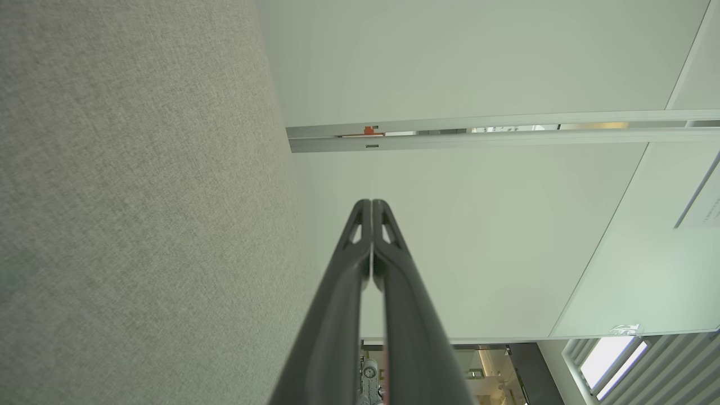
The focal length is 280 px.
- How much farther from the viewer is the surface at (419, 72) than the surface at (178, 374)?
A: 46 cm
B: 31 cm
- A
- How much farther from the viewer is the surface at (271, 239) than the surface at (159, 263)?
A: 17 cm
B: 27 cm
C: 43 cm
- A
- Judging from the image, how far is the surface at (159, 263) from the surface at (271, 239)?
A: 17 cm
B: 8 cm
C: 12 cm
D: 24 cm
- A
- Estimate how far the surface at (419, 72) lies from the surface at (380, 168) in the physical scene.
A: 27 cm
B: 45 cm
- A
